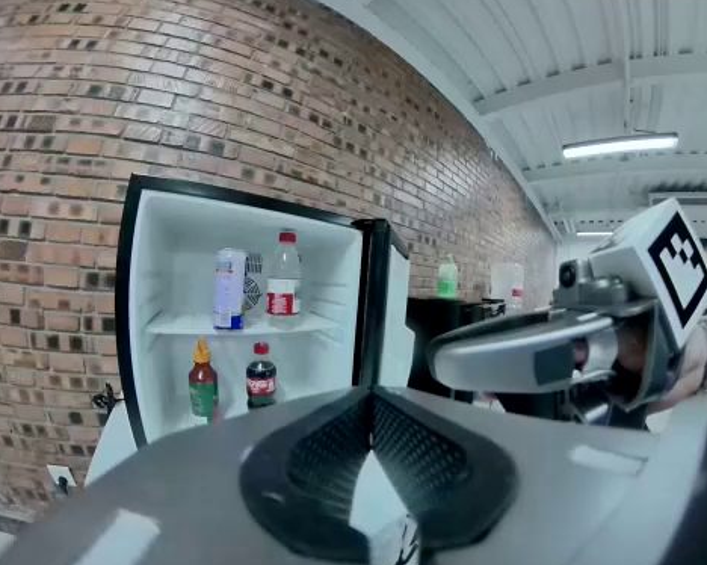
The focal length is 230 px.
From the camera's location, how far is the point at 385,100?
971mm

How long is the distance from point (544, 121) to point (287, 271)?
2949mm

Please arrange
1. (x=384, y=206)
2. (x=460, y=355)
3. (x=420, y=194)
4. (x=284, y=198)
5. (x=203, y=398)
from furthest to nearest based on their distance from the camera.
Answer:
1. (x=420, y=194)
2. (x=384, y=206)
3. (x=284, y=198)
4. (x=203, y=398)
5. (x=460, y=355)

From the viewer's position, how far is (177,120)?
0.507 metres

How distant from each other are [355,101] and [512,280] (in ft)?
5.000

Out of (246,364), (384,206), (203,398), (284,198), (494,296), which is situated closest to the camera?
(203,398)

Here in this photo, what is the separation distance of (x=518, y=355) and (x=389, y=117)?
1258mm

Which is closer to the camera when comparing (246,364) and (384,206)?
(246,364)

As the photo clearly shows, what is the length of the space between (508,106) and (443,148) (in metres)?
1.055

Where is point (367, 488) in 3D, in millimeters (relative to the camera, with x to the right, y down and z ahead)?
(22, 382, 338)

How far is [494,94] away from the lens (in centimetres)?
154.4

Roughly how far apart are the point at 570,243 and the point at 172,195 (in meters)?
6.127

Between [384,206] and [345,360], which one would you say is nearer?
[345,360]

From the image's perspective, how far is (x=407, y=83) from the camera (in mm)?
1057

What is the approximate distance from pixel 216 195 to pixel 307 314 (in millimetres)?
360

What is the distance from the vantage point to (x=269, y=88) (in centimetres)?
65.4

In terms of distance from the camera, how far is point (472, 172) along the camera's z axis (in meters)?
1.518

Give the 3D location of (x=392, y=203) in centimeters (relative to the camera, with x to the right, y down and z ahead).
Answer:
(18.2, -37.9, 103.8)

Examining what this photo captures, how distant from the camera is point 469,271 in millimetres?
1541

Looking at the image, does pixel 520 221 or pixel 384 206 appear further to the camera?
pixel 520 221

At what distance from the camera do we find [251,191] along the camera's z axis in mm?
675

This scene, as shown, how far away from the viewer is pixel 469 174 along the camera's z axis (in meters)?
1.488

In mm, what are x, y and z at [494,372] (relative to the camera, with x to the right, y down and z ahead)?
(69, 45, 97)
